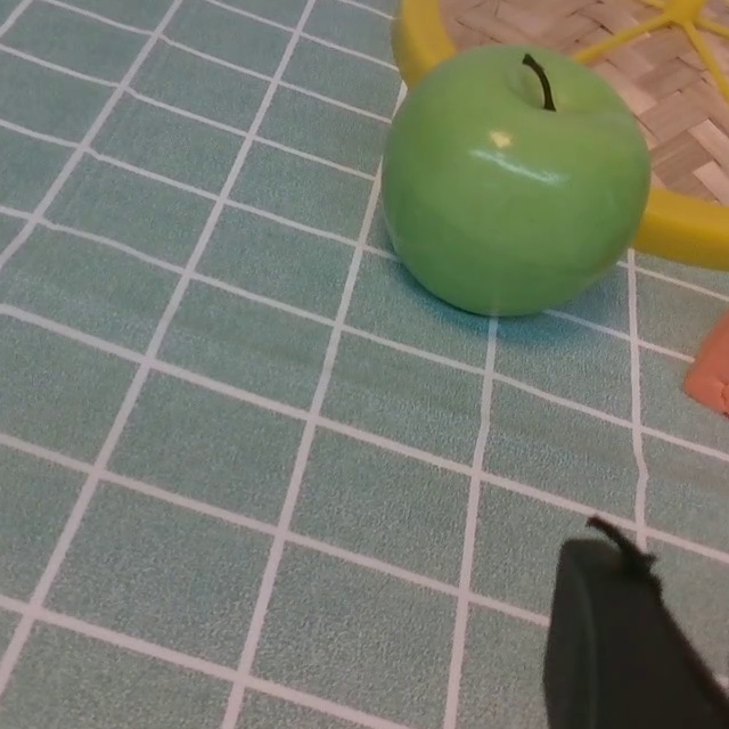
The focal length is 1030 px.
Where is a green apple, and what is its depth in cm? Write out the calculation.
Pixel: (517, 163)
Edges: (516, 46), (516, 314)
Size in the image = 314 − 46 = 268 px
Real size ≈ 7.9 cm
Depth = focal length × real size ÷ size in the image = 1030 × 7.9 ÷ 268 = 30.4 cm
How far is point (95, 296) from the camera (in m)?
0.292
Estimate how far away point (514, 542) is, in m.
0.271
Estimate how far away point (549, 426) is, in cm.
30.4
